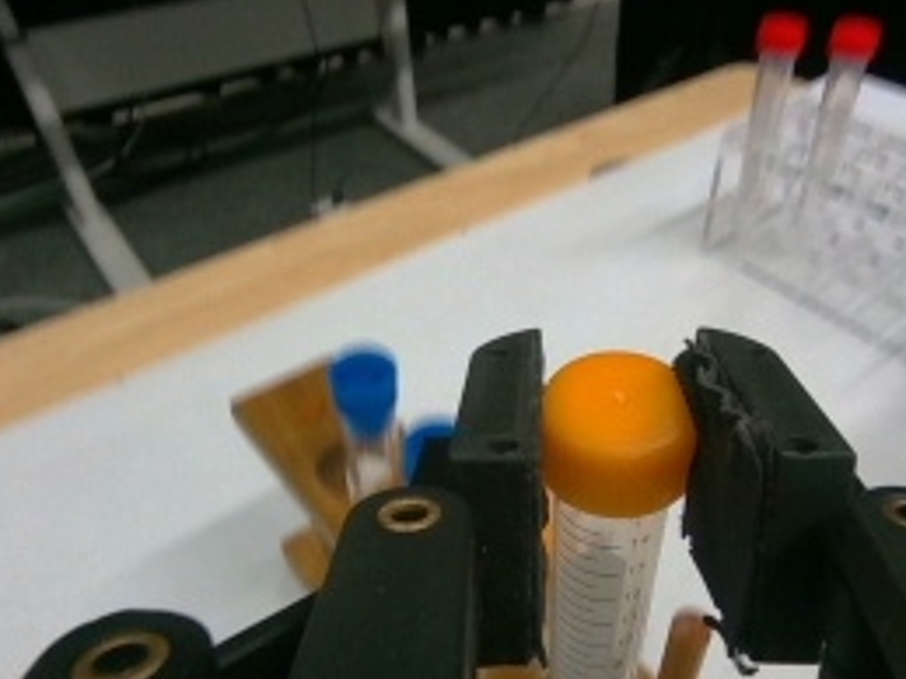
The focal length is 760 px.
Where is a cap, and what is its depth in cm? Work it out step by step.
Position in the image: (362, 369)
Endpoints: (363, 348), (363, 435)
Apparent size = 435 − 348 = 87 px
Real size ≈ 2.1 cm
Distance from the camera = focal length × real size / apparent size = 760 × 2.1 / 87 = 18.3 cm
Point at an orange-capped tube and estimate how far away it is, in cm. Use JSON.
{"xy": [613, 414], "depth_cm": 8.8}
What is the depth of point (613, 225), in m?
0.46
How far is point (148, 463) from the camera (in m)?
0.32
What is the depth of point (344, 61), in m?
2.22
